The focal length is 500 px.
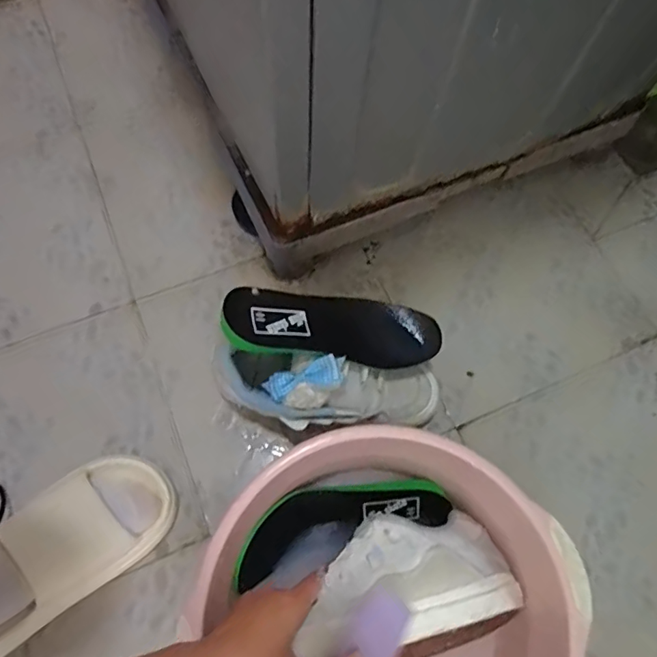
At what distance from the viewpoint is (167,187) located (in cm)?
73.5

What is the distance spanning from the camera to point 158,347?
60.6 centimetres

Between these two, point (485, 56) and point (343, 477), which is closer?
point (485, 56)

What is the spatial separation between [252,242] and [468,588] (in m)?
0.463

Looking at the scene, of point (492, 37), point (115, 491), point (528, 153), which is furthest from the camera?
point (528, 153)

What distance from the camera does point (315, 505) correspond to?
1.642 ft

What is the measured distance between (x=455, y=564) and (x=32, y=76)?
2.767 ft

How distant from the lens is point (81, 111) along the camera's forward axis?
740 millimetres

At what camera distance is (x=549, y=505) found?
0.562 metres

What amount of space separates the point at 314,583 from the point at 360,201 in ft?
1.308

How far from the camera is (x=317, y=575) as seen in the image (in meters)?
0.448

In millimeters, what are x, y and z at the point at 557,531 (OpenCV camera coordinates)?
(196, 174, 424)

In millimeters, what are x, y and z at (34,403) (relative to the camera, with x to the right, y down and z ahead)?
(-342, 88, 577)

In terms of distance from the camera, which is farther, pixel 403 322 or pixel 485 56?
pixel 403 322

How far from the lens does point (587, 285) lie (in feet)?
2.189

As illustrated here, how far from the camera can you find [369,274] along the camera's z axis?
0.662 metres

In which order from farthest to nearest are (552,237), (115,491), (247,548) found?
(552,237)
(115,491)
(247,548)

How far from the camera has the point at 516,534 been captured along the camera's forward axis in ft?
1.440

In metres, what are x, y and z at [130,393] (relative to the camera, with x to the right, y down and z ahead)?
(-0.235, 0.077, 0.589)

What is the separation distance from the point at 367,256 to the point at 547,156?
0.272 meters

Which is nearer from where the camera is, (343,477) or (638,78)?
(343,477)

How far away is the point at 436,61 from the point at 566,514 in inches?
19.60

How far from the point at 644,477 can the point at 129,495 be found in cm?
58.1
